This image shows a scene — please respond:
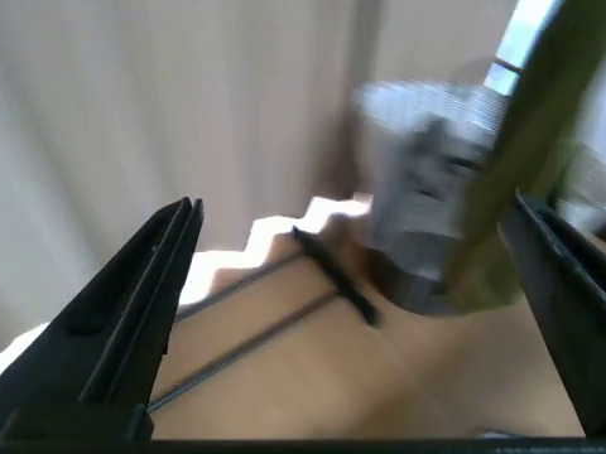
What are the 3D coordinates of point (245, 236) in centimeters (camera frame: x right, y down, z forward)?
(-15.1, 2.3, 108.5)

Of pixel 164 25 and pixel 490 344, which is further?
pixel 490 344

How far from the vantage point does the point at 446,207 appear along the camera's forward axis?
727mm

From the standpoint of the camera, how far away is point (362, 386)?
91.5 centimetres

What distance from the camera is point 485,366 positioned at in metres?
0.96

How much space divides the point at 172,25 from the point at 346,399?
2.583ft

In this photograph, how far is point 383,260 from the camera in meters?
0.98

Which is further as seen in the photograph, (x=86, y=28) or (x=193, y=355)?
(x=193, y=355)

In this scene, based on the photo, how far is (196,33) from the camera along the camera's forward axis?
0.66 meters

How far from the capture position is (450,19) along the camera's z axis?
0.99 m

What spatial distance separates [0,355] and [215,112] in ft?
2.27

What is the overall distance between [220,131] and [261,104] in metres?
0.11

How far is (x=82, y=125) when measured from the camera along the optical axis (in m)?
0.66

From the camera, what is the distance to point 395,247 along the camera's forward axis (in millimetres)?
899

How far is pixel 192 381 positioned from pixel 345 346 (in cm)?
35.1

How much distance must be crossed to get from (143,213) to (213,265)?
298mm

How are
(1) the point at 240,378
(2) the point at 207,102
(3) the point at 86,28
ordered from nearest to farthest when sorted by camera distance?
(3) the point at 86,28 < (2) the point at 207,102 < (1) the point at 240,378

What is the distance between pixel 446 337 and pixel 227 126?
71.0 cm

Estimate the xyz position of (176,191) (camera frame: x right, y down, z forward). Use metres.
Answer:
(-0.257, -0.074, 0.846)

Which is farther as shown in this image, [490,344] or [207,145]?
[490,344]

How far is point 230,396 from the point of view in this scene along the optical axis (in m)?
0.89

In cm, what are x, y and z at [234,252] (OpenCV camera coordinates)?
(-18.2, 6.7, 109.6)

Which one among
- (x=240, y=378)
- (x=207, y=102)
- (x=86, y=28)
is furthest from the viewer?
(x=240, y=378)
